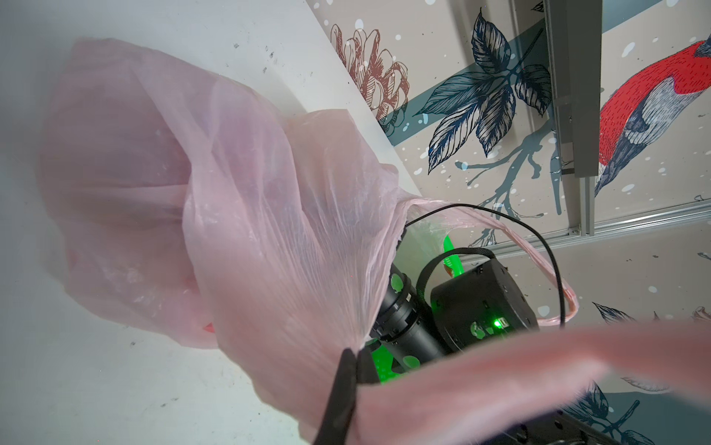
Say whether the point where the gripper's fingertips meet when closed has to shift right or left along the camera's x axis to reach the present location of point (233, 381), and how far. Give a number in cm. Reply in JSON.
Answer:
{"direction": "left", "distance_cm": 9.8}

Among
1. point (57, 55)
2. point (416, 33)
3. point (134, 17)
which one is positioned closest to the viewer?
point (57, 55)

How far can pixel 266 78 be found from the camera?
332 millimetres

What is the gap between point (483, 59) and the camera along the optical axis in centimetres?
53.9

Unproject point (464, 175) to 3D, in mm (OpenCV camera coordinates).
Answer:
(335, -117, 762)

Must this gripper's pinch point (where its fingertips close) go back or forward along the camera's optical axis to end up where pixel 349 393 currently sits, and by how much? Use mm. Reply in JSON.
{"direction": "back", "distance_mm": 23}

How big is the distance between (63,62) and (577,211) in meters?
1.07

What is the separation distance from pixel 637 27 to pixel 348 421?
77.0 centimetres

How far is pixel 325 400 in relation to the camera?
10.3 centimetres

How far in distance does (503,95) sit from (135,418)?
2.470 feet

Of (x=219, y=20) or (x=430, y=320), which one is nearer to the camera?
(x=430, y=320)

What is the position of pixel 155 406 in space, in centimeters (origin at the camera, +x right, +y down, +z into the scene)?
(-12.9, 11.5, 16.1)

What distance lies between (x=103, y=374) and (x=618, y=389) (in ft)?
3.13

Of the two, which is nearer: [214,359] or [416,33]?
[214,359]

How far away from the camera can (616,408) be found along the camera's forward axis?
587mm

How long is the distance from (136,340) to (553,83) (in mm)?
592

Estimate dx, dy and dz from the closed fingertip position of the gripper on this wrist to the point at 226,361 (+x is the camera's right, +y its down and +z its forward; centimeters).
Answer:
(-10.3, 5.9, 10.9)

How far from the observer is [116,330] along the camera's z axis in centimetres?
15.5

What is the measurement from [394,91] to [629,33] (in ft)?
1.47

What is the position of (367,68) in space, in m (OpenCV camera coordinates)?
(0.030, -0.318, 0.574)

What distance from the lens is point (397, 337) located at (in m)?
0.21

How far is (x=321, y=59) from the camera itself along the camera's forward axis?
47.5 centimetres

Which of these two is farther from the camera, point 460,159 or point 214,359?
point 460,159

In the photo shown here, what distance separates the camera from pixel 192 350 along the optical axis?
0.18m

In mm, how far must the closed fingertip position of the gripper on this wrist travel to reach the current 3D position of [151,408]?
158

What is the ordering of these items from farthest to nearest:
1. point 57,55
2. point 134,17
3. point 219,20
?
point 219,20 > point 134,17 > point 57,55

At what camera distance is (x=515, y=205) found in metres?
0.82
